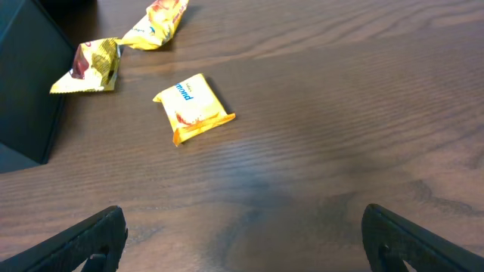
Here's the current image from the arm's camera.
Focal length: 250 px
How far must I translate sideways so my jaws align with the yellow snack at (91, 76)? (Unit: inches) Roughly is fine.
Something like 6 inches to the left.
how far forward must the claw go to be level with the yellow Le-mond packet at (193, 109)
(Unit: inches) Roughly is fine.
6 inches or so.
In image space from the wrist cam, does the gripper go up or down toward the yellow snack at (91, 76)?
The answer is up.
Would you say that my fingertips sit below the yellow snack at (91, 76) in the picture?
Yes.
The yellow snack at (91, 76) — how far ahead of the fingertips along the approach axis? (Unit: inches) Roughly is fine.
7 inches forward.
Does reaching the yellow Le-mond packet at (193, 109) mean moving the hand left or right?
For the yellow Le-mond packet at (193, 109), it's left.
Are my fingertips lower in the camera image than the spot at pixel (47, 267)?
No.
